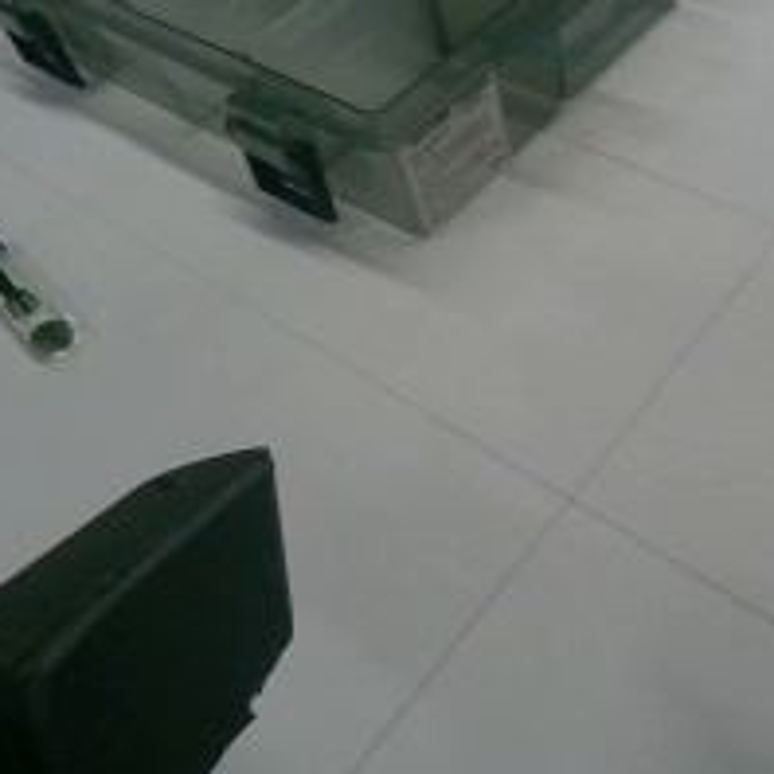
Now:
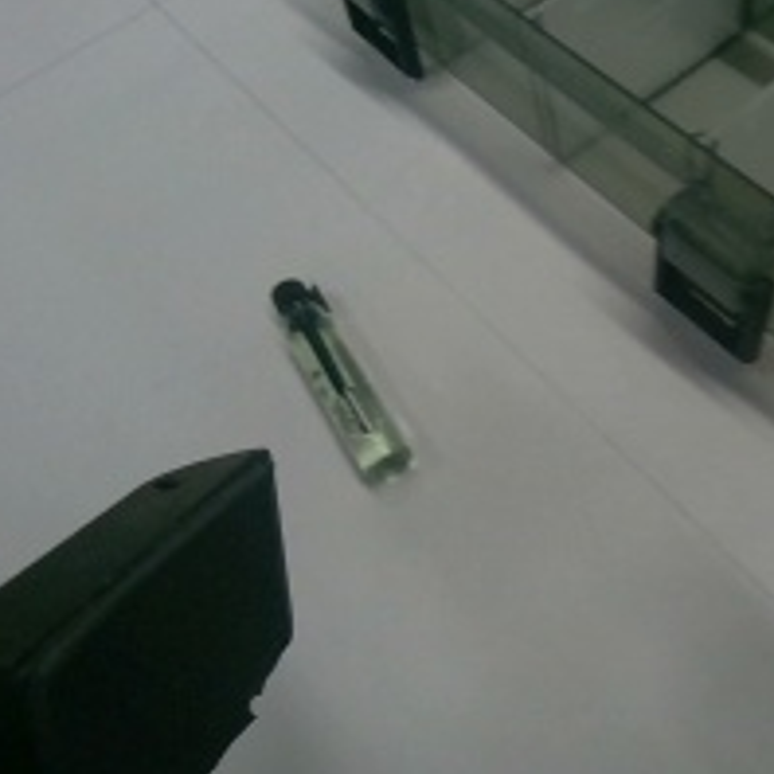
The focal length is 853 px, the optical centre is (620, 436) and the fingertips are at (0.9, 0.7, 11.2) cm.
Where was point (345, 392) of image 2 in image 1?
[14, 294]
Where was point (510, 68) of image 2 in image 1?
[139, 59]
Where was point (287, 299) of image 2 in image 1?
out of view
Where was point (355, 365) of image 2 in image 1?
[27, 280]
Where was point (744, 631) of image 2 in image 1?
[330, 392]
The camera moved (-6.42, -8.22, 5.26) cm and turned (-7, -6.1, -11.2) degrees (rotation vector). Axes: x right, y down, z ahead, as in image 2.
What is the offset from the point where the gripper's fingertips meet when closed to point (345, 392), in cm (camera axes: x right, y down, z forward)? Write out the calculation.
Match in image 1: (14, 294)
Lens distortion: small
Without the rotation = (14, 294) rotated by (7, 6.1, 11.2) degrees = (170, 93)
Shift in y = 93 − 392 = -299 px
Pixels from centre = 93 − 436 = -343 px
Depth = (focal length × move down − pixels from centre × move ahead) ÷ shift = (853 × (-8.22) − (-343) × 5.26) ÷ (-299) = (-7011.66 − (-1804.18)) ÷ (-299) = -5207.48 ÷ (-299) = 17.4 cm
Right of the camera = (x − centre x) × depth ÷ focal length = (345 − 620) × 17.4 ÷ 853 = -5.6 cm
Down from the camera = (y − centre y) × depth ÷ focal length = (392 − 436) × 17.4 ÷ 853 = -0.9 cm
From the fingertips = (right, down, depth) − fingertips = (-5.6, -0.9, 17.4) − (0.9, 0.7, 11.2) = (-6.5, -1.6, 6.2) cm
Between the fingers? no
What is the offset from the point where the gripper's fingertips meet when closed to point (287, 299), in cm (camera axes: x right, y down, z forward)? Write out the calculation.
Match in image 1: out of view, so can't triangulate
Estimated depth ≈ 18.3 cm
Right of the camera = (x − centre x) × depth ÷ focal length = (287 − 620) × 18.3 ÷ 853 = -7.1 cm
Down from the camera = (y − centre y) × depth ÷ focal length = (299 − 436) × 18.3 ÷ 853 = -2.9 cm
From the fingertips = (right, down, depth) − fingertips = (-7.1, -2.9, 18.3) − (0.9, 0.7, 11.2) = (-8.0, -3.6, 7.1) cm
Between the fingers? no
